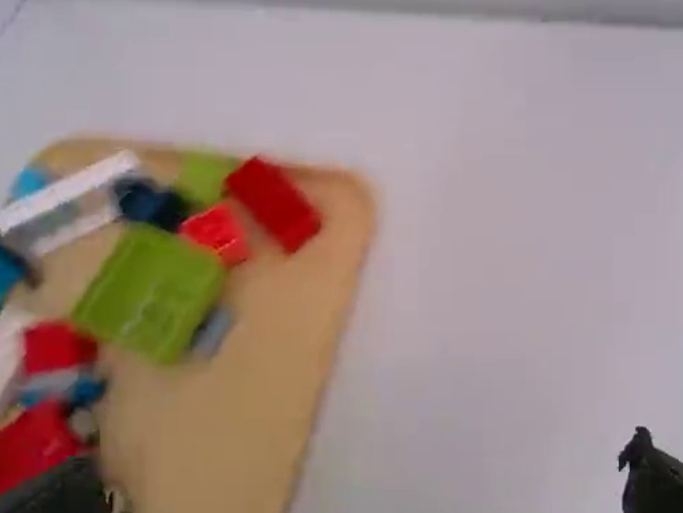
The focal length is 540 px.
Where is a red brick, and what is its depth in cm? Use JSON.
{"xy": [276, 204], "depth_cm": 32.8}
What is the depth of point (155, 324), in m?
0.288
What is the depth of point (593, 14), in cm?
40.4
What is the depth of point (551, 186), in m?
0.332
